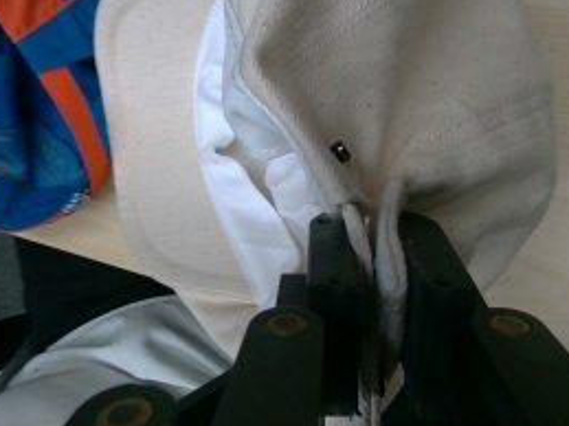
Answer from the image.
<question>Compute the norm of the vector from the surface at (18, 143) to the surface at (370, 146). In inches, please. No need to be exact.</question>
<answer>11 in.</answer>
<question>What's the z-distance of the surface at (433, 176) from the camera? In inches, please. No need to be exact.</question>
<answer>4 in.</answer>
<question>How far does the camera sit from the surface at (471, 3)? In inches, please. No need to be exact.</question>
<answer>4 in.</answer>
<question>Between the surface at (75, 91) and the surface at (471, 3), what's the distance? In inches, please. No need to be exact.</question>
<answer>9 in.</answer>
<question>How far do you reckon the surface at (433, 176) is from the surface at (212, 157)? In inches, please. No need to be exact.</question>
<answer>7 in.</answer>
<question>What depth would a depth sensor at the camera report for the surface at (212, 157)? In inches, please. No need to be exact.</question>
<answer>11 in.</answer>
